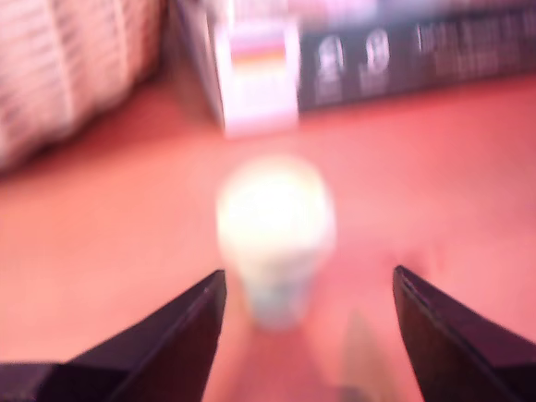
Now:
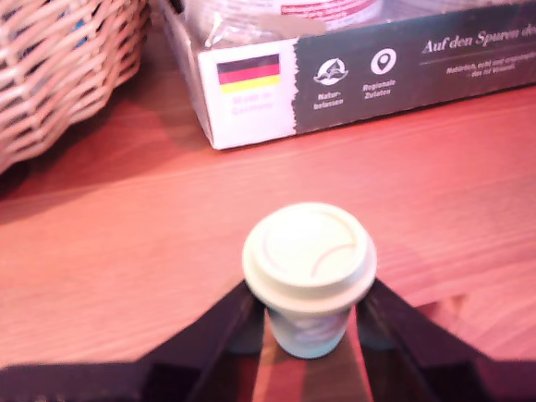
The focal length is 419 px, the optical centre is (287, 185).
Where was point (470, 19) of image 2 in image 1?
[455, 9]
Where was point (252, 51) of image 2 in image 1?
[261, 32]
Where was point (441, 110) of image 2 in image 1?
[429, 93]
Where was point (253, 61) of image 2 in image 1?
[262, 42]
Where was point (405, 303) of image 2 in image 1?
on the gripper
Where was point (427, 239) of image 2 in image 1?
[412, 197]
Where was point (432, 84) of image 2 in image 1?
[421, 68]
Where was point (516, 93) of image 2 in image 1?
[498, 81]
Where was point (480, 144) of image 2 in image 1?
[463, 122]
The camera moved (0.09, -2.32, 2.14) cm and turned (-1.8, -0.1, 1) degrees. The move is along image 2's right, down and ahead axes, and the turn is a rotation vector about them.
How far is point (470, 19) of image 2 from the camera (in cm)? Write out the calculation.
In image 1: (455, 9)
Lens distortion: small
Corrected for the turn = (455, 9) rotated by (1.8, 0.1, -1) degrees = (455, -10)
Disparity in y = -10 − 19 = -29 px
Pixels from centre = -10 − 185 = -195 px
Depth = (focal length × move down − pixels from centre × move ahead) / disparity = (419 × (-2.32) − (-195) × 2.14) / (-29) = (-972.08 − (-417.3)) / (-29) = -554.78 / (-29) = 19.1 cm
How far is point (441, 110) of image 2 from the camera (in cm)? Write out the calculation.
In image 1: (429, 93)
Lens distortion: small
Corrected for the turn = (429, 93) rotated by (1.8, 0.1, -1) degrees = (429, 77)
Disparity in y = 77 − 110 = -33 px
Pixels from centre = 77 − 185 = -108 px
Depth = (focal length × move down − pixels from centre × move ahead) / disparity = (419 × (-2.32) − (-108) × 2.14) / (-33) = (-972.08 − (-231.12)) / (-33) = -740.96 / (-33) = 22.5 cm
